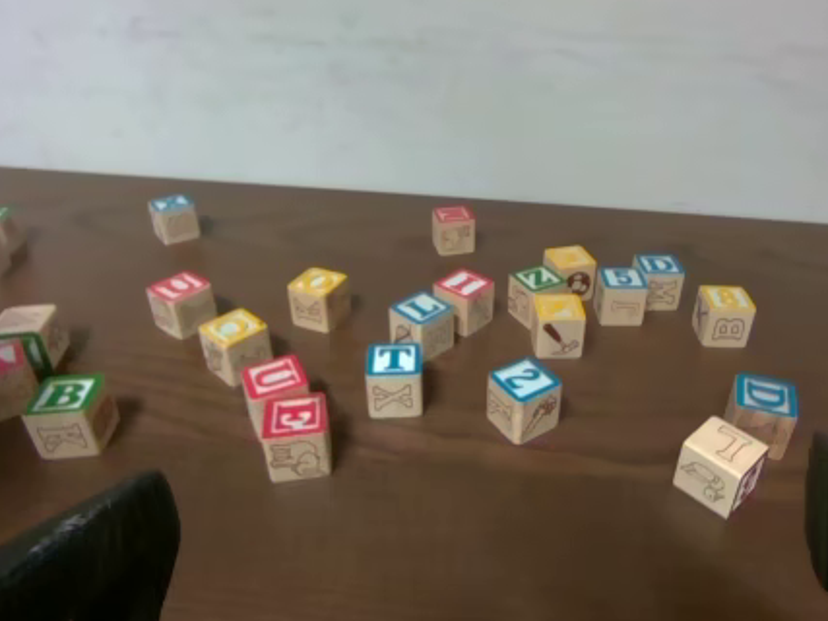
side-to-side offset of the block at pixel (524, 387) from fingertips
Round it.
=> 0.02 m right.
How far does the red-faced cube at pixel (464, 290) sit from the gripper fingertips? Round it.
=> 0.32 m.
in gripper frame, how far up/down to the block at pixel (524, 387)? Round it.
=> 0.11 m down.
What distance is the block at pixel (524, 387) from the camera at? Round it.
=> 0.33 m.
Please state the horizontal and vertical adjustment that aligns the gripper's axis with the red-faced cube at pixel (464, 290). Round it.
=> 0.02 m left; 0.10 m down.
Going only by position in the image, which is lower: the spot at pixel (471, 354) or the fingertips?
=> The fingertips.
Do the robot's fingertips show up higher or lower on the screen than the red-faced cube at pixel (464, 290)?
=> Lower.
